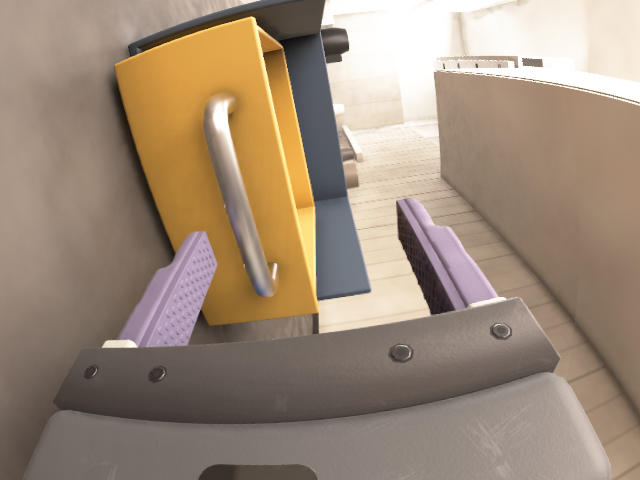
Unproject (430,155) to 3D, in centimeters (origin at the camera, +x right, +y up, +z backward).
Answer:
(66.8, 51.1, -187.9)

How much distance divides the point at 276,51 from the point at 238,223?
0.748 ft

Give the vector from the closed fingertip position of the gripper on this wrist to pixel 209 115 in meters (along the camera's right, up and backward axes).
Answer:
(-0.040, 0.051, 0.021)

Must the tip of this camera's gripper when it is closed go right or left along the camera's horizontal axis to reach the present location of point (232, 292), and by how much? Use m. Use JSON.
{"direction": "left", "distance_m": 0.050}

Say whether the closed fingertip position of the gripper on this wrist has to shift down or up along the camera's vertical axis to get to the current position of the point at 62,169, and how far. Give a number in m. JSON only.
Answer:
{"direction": "up", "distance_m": 0.028}

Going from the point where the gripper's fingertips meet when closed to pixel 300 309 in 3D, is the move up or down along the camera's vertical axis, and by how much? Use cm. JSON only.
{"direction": "down", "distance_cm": 5.0}

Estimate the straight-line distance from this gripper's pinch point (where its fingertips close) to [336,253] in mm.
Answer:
159

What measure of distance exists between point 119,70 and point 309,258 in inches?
8.02

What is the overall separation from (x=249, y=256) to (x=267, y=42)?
0.168 m

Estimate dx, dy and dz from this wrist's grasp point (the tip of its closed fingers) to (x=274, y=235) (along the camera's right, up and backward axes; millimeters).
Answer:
(-18, 0, -42)

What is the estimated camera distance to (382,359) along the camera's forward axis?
2.26 inches

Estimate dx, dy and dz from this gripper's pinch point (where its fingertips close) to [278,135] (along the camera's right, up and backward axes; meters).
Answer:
(-0.013, 0.052, -0.014)

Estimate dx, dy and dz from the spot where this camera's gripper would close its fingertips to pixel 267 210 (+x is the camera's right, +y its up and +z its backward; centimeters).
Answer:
(-2.1, 1.4, -3.4)

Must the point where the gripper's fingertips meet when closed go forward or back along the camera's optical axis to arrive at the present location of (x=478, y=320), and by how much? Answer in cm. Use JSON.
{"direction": "back", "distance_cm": 9.2}

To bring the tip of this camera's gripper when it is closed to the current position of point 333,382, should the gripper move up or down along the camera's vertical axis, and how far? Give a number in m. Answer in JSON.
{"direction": "down", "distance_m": 0.028}

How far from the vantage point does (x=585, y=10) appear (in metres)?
1.091

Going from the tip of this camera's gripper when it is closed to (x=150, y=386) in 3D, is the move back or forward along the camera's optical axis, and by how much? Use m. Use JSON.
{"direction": "back", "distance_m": 0.095}

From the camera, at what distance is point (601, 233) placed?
50.5 centimetres

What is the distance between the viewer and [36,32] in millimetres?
86

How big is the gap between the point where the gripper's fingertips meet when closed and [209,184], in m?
0.066
